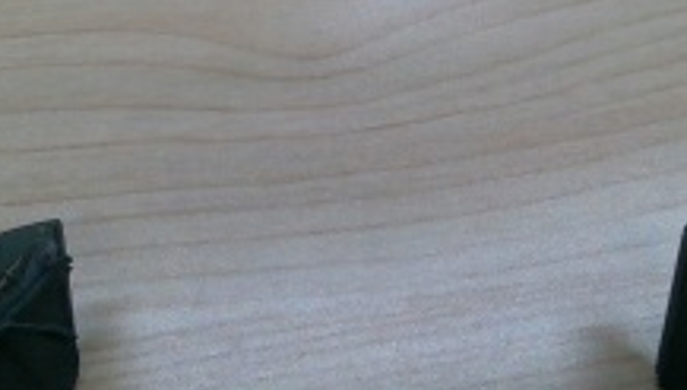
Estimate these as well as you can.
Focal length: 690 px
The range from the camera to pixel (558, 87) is 13cm.
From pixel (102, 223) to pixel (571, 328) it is 7cm.
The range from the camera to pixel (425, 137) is 12cm.
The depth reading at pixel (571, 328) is 10cm.
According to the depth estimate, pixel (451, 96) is 12cm from the camera.
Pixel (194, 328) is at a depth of 10cm.
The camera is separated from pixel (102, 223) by 11cm.
